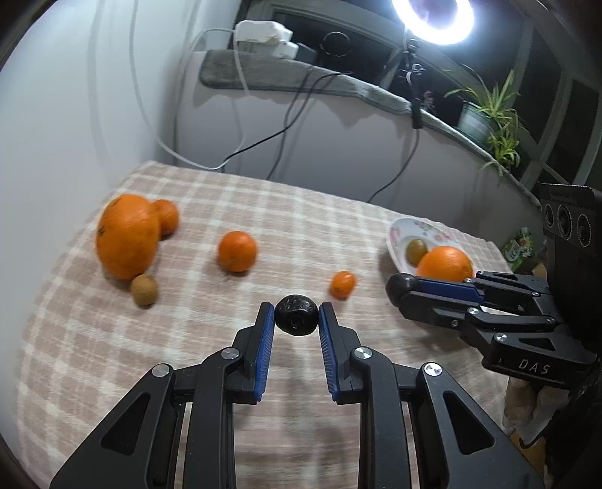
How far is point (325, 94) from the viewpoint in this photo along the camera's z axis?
0.376 metres

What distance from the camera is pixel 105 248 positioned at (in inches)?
5.38

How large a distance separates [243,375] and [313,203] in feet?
0.931

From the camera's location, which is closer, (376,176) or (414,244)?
(414,244)

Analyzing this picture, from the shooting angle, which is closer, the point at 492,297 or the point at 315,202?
the point at 492,297

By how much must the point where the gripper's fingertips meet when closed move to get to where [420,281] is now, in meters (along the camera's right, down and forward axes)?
(0.087, -0.013, 0.014)

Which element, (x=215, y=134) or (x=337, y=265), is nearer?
(x=337, y=265)

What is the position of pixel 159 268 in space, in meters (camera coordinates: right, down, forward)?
(-0.128, 0.017, 0.189)

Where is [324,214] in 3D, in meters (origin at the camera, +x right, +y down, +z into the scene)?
(0.038, -0.050, 0.318)

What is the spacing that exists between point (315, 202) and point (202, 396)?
1.006 ft

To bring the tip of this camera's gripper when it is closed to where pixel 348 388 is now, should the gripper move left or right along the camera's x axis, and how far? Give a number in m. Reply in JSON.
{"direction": "right", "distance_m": 0.017}

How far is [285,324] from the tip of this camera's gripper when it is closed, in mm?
12

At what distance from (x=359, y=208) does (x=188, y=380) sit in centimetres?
34.5

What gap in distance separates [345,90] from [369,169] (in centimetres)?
19.8

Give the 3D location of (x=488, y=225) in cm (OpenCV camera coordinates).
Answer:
(69.4, -8.8, 61.7)

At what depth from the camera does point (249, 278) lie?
0.212 meters

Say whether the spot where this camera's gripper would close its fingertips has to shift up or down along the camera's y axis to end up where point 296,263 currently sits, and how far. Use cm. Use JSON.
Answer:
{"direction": "up", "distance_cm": 2.1}

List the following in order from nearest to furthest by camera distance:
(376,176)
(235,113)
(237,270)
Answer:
(237,270) → (235,113) → (376,176)

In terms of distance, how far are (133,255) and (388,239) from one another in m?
0.260

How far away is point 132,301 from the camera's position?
0.157m

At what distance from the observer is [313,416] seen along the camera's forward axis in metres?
0.134

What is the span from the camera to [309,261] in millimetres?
246

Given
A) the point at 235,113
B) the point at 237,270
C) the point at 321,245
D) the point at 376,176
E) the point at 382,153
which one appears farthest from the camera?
the point at 376,176

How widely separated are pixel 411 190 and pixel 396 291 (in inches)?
19.50

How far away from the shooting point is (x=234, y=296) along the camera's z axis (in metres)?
0.193

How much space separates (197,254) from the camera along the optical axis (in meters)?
0.214

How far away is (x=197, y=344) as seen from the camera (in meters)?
0.152
